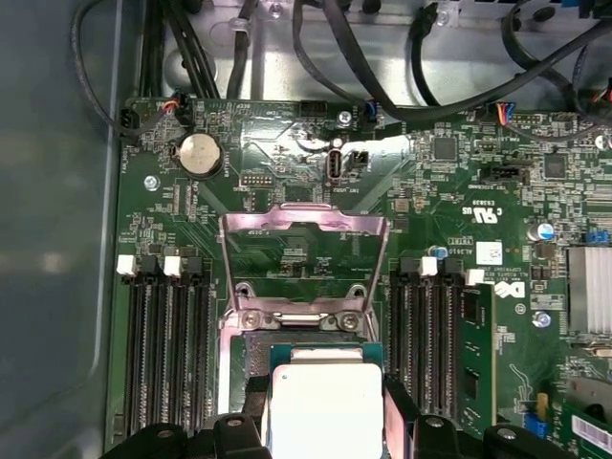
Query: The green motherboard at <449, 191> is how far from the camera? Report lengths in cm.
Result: 19.2
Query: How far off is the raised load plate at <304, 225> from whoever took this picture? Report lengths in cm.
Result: 18.8
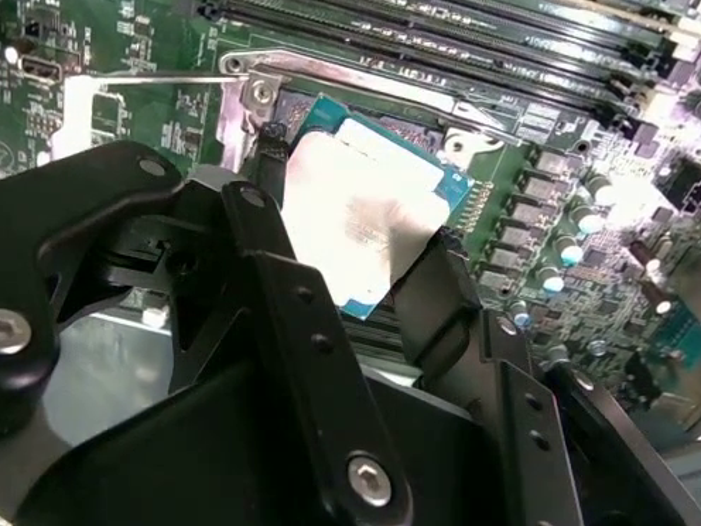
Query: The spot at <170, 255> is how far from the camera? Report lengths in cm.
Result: 10.2
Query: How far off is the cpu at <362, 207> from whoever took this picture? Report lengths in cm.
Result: 14.2
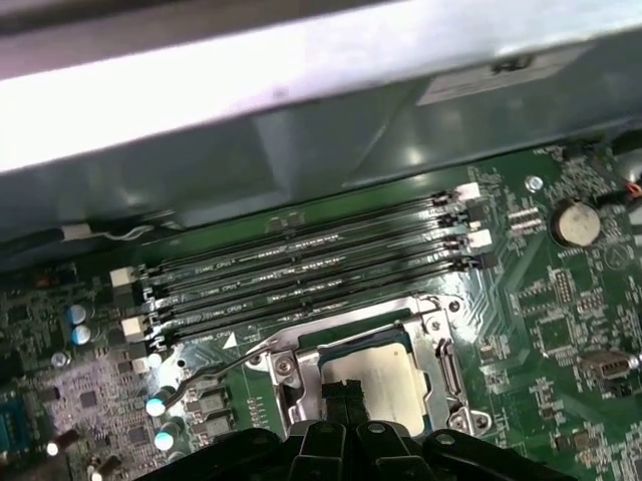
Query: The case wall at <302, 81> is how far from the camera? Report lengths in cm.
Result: 6.3
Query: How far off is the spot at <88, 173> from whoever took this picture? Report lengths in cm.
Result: 8.0
